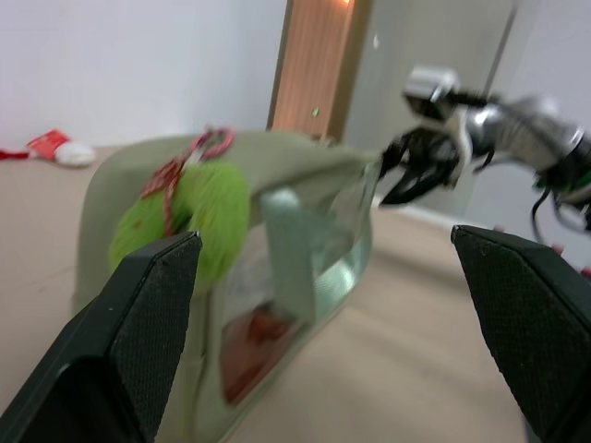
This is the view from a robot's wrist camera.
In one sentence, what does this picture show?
A pale green bag with a fuzzy green charm sits open on a beige surface between two dark gripper fingers, with a blurry robot arm reaching toward it from the right.
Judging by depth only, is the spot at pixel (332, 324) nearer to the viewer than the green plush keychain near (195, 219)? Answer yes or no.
no
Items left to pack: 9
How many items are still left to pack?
There are 9 items left to pack.
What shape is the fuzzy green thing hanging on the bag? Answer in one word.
Round
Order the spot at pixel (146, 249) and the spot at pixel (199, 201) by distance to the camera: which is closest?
spot at pixel (146, 249)
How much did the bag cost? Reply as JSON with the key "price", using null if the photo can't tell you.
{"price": null}
